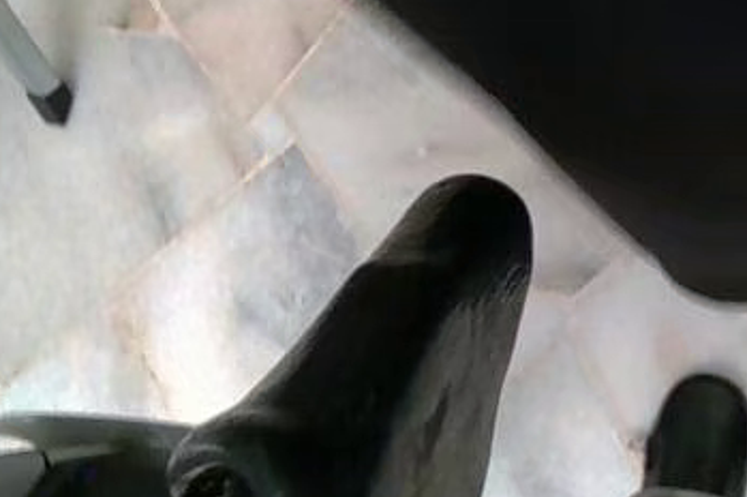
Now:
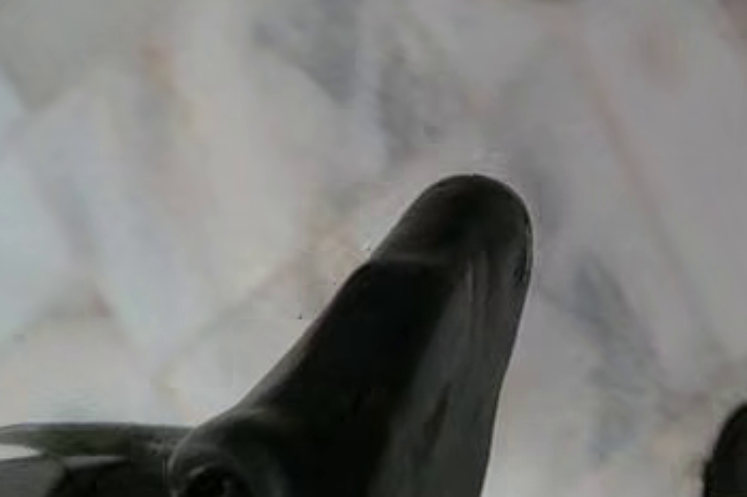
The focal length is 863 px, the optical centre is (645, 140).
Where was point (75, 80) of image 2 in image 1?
[48, 353]
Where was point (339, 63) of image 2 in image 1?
hidden
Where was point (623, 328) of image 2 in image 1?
out of view
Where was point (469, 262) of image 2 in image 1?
on the gripper
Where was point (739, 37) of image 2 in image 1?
out of view
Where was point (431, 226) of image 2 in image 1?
on the gripper
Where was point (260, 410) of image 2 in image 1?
on the gripper
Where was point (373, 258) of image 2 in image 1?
on the gripper
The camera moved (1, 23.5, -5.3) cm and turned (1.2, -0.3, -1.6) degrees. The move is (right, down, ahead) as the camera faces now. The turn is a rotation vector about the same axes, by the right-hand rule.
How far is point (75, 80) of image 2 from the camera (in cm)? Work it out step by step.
Same point in image 1: (48, 353)
Lens distortion: small
Without the rotation = (48, 353) rotated by (-1.2, 0.3, 1.6) degrees = (46, 355)
Parallax in y = 355 - 80 = 275 px
Pixels from centre = 355 - 140 = 215 px
Depth = (focal length * move down - pixels from centre * move ahead) / parallax = (863 * 23.5 - 215 * (-5.3)) / 275 = (20280.5 - (-1139.5)) / 275 = 21420 / 275 = 77.9 cm
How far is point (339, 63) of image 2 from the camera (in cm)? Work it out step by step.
Same point in image 1: hidden, so can't triangulate
Depth ≈ 71.1 cm
